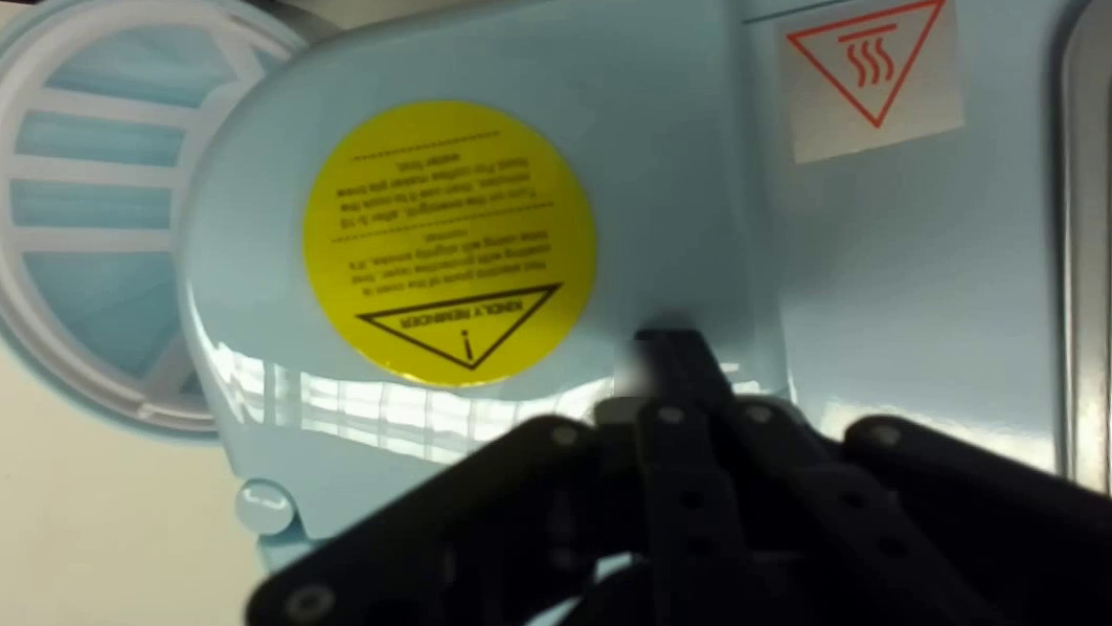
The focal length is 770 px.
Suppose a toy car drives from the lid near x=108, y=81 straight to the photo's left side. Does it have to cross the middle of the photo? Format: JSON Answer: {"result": "no"}
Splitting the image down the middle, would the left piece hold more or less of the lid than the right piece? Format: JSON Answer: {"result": "more"}
